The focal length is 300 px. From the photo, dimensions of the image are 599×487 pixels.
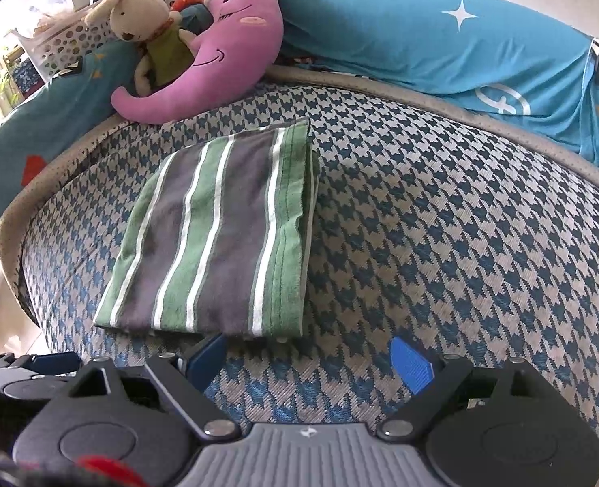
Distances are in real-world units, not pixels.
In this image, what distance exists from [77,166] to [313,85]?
374 millimetres

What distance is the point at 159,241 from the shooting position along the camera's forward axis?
250 mm

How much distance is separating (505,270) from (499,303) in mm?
30

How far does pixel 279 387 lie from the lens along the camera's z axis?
0.17 metres

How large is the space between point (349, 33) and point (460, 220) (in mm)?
342

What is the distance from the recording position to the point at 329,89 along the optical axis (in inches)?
15.23

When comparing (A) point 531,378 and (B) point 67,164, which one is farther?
(B) point 67,164

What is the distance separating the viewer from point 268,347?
182 millimetres

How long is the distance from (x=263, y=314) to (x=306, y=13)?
475 mm

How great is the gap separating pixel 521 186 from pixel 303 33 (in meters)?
0.40

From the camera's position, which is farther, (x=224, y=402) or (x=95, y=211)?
(x=95, y=211)

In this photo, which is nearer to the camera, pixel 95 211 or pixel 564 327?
pixel 564 327

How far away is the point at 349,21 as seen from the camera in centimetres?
36.3

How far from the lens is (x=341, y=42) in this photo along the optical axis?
1.278 ft

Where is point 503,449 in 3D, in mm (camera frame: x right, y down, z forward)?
(39, 39, 38)

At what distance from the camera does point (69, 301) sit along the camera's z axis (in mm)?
240

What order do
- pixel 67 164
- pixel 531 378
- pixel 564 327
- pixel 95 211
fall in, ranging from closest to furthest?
pixel 531 378
pixel 564 327
pixel 95 211
pixel 67 164

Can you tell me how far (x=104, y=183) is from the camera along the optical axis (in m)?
0.34

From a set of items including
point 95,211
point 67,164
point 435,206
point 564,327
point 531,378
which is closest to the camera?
point 531,378

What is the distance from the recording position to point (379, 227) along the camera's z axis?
9.10 inches

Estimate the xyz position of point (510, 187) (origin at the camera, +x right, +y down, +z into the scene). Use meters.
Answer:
(0.202, -0.058, 0.237)

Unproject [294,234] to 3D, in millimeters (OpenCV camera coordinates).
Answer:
(-3, -6, 201)

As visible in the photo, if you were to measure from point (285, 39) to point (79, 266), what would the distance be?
0.46 metres
